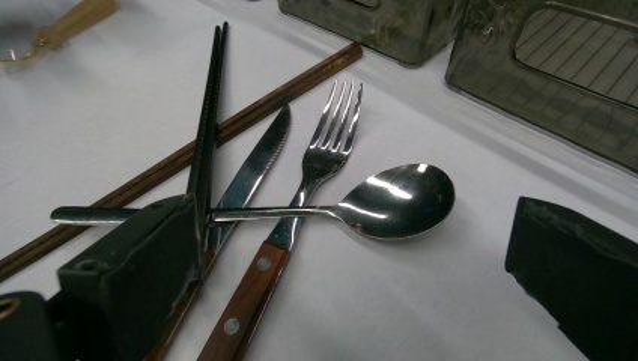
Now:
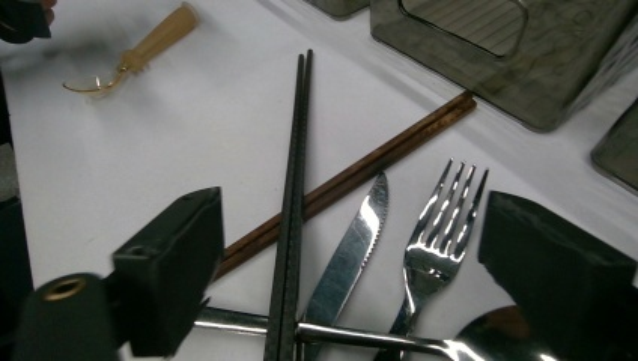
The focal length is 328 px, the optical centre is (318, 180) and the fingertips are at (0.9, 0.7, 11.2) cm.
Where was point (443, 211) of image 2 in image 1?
[334, 123]
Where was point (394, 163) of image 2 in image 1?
[297, 97]
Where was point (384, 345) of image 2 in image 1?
[283, 215]
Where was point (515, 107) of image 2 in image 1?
[391, 50]
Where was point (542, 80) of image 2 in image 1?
[403, 23]
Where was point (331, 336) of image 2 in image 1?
[240, 214]
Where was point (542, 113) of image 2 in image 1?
[409, 50]
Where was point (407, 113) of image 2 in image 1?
[308, 63]
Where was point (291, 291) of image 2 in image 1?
[202, 191]
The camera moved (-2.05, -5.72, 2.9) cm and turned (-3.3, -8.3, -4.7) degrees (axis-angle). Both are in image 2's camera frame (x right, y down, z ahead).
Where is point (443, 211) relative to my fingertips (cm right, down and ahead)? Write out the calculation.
Match in image 1: (334, 123)
Lens distortion: small
With the camera's turn undone = (334, 123) rotated by (3.3, 8.3, 4.7) degrees = (388, 106)
Parallax in y = 106 - 211 = -105 px
Pixels from centre = 106 - 180 = -74 px
Depth = (focal length × move down - pixels from centre × move ahead) / parallax = (328 × (-5.72) - (-74) × 2.9) / (-105) = (-1876.16 - (-214.6)) / (-105) = -1661.56 / (-105) = 15.8 cm
Right of the camera = (x - centre x) × depth / focal length = (443 - 318) × 15.8 / 328 = 6.0 cm
Down from the camera = (y - centre y) × depth / focal length = (211 - 180) × 15.8 / 328 = 1.5 cm
From the fingertips = (right, down, depth) - fingertips = (6.0, 1.5, 15.8) - (0.9, 0.7, 11.2) = (5.1, 0.8, 4.6) cm
Would the fingertips close on that exact spot? no
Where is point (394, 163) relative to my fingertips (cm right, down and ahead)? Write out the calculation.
Match in image 1: (297, 97)
Lens distortion: small
With the camera's turn undone = (297, 97) rotated by (3.3, 8.3, 4.7) degrees = (352, 77)
Parallax in y = 77 - 163 = -86 px
Pixels from centre = 77 - 180 = -103 px
Depth = (focal length × move down - pixels from centre × move ahead) / parallax = (328 × (-5.72) - (-103) × 2.9) / (-86) = (-1876.16 - (-298.7)) / (-86) = -1577.46 / (-86) = 18.3 cm
Right of the camera = (x - centre x) × depth / focal length = (394 - 318) × 18.3 / 328 = 4.2 cm
Down from the camera = (y - centre y) × depth / focal length = (163 - 180) × 18.3 / 328 = -0.9 cm
From the fingertips = (right, down, depth) - fingertips = (4.2, -0.9, 18.3) - (0.9, 0.7, 11.2) = (3.3, -1.6, 7.1) cm
Would the fingertips close on that exact spot? no
